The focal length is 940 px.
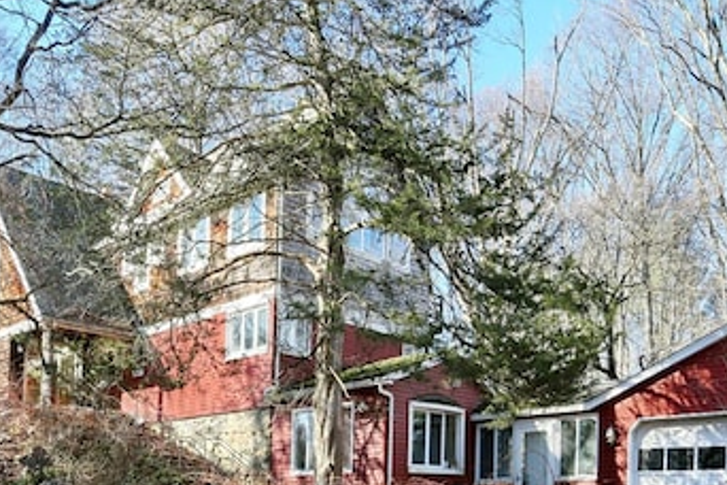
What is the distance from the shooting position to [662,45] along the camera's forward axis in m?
26.8

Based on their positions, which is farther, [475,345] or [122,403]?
[122,403]

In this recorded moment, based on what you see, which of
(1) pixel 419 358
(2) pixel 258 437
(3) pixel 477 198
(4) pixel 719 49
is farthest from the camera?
(4) pixel 719 49

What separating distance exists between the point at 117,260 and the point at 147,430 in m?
6.36

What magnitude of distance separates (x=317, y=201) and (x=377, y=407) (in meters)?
5.56

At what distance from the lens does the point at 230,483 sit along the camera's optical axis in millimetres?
18539

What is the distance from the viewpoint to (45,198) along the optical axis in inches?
581

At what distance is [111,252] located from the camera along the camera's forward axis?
48.5 ft

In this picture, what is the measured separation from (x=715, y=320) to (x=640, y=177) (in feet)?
18.4

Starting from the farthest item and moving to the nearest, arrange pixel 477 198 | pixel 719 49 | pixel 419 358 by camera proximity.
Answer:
pixel 719 49
pixel 419 358
pixel 477 198

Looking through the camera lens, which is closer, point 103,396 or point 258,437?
point 103,396

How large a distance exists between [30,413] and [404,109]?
38.1ft

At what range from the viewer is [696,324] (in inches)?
1230

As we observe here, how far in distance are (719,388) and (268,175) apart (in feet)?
29.4

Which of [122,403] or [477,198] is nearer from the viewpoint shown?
[477,198]

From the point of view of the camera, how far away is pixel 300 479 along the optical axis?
20255 millimetres

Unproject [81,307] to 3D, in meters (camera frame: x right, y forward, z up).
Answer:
(-5.47, 18.78, -1.27)

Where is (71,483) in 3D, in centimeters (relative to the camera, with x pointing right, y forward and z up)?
(-573, 1890, -476)

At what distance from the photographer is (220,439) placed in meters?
22.2

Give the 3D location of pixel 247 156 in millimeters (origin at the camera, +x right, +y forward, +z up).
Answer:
(-1760, 14611, 1315)

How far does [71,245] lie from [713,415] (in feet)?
37.6

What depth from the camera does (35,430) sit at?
20001 mm

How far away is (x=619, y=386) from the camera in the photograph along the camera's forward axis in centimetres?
1798
